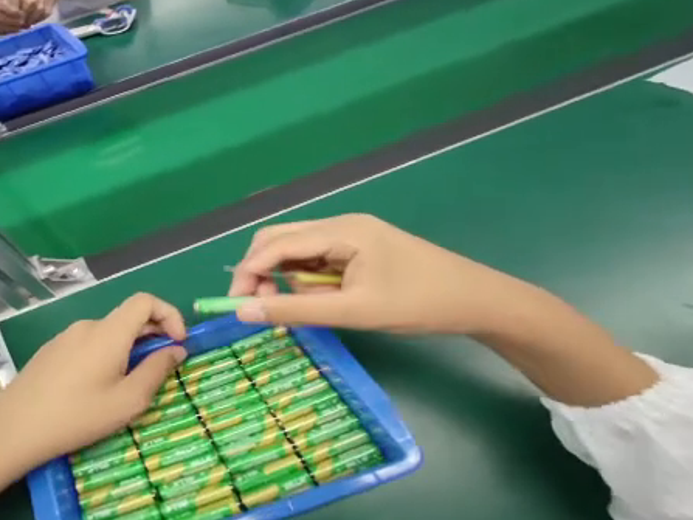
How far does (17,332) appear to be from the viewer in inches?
15.06

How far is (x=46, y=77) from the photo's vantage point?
0.530 meters

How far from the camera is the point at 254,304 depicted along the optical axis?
10.56 inches

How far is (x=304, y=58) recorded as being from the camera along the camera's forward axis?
645 mm

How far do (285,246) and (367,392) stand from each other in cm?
11.7

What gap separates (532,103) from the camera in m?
0.607

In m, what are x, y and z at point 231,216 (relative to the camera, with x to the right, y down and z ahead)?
(-0.107, -0.055, 0.481)

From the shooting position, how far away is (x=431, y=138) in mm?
566

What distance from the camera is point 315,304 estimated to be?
0.270 meters

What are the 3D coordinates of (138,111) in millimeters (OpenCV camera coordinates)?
(-245, -249, 559)

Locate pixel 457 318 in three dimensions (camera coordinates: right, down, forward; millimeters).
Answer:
(47, 36, 286)

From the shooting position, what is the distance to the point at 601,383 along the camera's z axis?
296 millimetres

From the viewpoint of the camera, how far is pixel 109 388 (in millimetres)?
254
